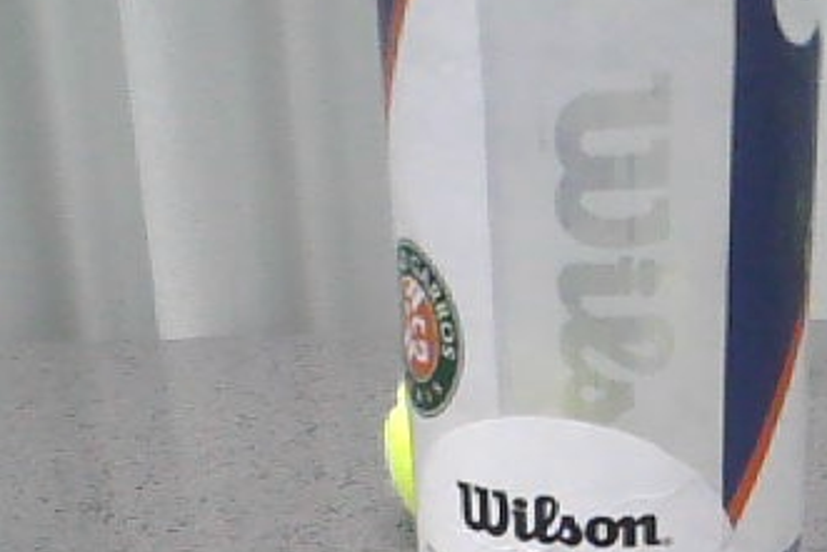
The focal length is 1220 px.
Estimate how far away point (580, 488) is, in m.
0.199
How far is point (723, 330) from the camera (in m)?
0.194
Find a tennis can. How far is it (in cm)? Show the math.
Pixel: (605, 305)
Edges: (403, 338), (803, 338)
Apparent size = 803 − 403 = 400 px
True size ≈ 6.8 cm
Distance from the camera = focal length × true size ÷ apparent size = 1220 × 6.8 ÷ 400 = 20.7 cm
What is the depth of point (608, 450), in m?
0.197
